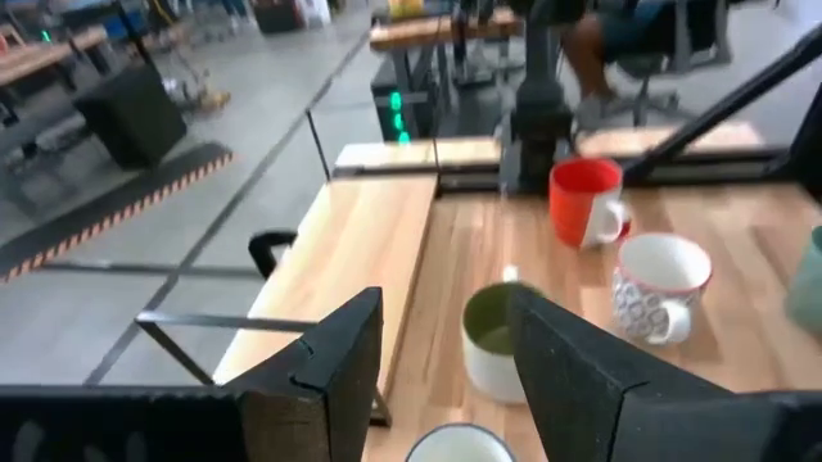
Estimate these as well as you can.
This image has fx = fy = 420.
Prompt: how much left or right till im lined up with the red-and-white patterned mug @ (663, 262)
Response: Right 249 millimetres

Prompt: What distance is the red-and-white patterned mug @ (663, 262) from the camera at?
Response: Approx. 431 millimetres

